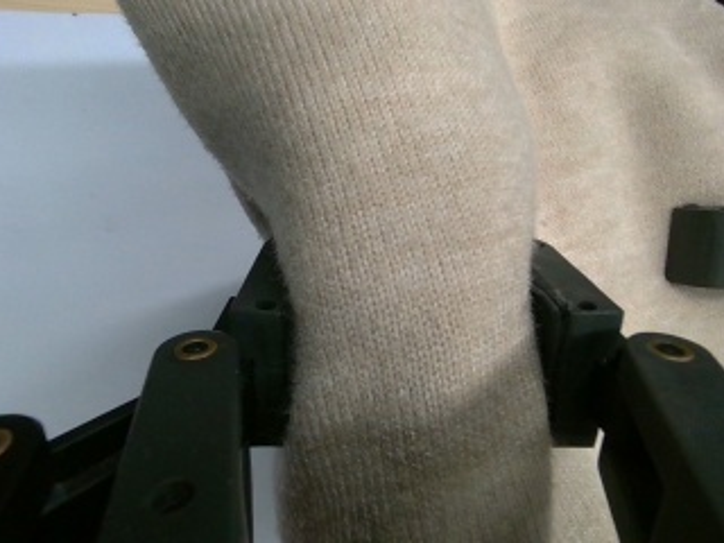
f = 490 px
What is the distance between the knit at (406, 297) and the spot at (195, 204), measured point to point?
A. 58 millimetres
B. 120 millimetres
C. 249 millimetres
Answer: C.
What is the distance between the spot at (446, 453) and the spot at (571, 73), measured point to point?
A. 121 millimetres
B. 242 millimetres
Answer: A.
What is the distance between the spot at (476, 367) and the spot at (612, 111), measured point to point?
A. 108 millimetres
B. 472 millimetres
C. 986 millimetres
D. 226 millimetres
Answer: A.
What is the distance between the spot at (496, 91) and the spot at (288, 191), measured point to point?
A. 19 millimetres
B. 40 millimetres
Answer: B.
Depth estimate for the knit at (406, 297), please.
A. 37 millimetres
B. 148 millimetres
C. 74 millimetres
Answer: C.
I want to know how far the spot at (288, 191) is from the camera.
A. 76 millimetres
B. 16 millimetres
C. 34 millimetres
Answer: A.
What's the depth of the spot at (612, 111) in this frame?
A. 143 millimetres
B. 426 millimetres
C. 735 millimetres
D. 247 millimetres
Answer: A.
